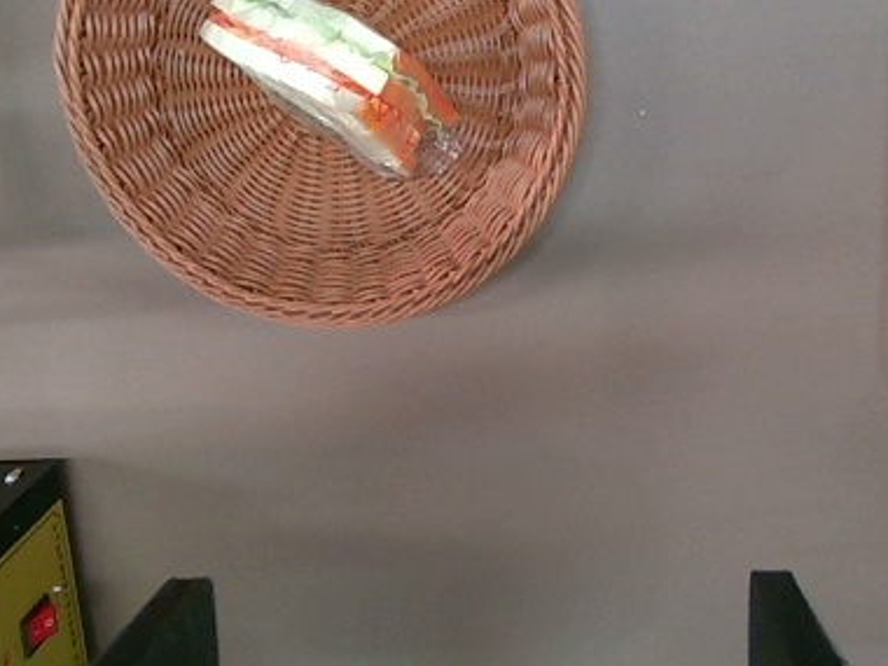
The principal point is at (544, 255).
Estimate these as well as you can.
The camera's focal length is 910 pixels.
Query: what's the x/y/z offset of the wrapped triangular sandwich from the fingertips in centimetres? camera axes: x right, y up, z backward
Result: (-9.3, 14.5, -28.8)
